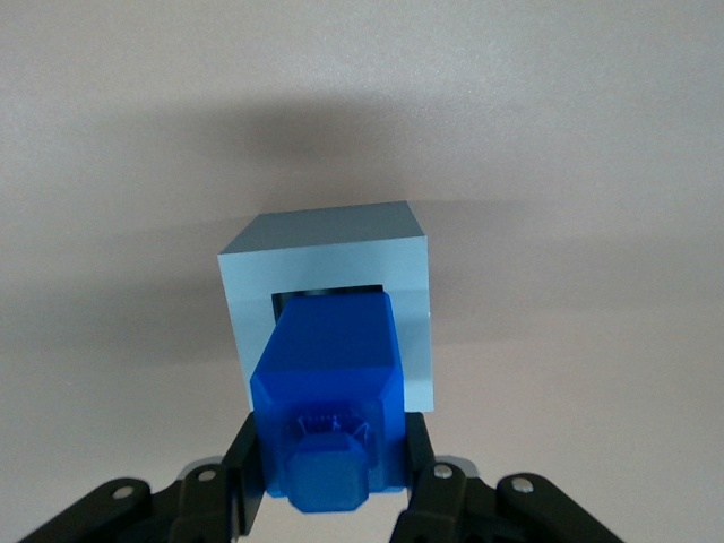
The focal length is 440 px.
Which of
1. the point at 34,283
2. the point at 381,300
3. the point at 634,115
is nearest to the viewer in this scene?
the point at 381,300

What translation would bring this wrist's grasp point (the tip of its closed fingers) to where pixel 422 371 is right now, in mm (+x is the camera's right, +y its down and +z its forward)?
(36, -7, 48)

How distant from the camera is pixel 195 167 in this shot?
0.248 meters

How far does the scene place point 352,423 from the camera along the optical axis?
13.2 cm

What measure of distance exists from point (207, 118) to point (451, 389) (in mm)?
229

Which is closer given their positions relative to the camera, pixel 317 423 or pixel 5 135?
pixel 317 423

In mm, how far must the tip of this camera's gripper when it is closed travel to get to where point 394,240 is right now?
75

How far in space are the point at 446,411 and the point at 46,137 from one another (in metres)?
0.298

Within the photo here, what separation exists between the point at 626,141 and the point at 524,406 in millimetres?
182

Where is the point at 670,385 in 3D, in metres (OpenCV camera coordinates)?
(0.210, 0.078, 0.299)

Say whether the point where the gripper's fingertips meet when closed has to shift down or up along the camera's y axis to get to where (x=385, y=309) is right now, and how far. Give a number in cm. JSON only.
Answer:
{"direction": "up", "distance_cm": 3.8}

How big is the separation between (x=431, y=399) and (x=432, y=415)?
0.353 feet

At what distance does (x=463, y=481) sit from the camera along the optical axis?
0.331 ft

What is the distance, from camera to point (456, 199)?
255 mm

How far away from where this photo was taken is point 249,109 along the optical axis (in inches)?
9.36

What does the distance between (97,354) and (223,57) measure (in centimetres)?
20.7

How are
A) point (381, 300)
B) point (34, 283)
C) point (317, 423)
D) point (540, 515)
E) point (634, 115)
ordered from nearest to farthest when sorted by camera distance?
point (540, 515) < point (317, 423) < point (381, 300) < point (634, 115) < point (34, 283)

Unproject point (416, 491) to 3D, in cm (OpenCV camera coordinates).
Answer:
(1.1, 5.0, 9.8)

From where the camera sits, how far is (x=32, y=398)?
0.984ft

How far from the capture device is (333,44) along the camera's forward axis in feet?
0.745

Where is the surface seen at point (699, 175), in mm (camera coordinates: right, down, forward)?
(194, -56, 251)

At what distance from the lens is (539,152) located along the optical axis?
0.808 ft

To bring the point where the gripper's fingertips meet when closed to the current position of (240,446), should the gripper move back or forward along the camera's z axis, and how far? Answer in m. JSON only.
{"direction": "back", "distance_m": 0.031}

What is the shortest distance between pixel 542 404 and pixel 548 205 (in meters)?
0.141

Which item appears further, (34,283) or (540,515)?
(34,283)

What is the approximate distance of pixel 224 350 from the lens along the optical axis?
28.8cm

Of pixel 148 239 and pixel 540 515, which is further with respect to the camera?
pixel 148 239
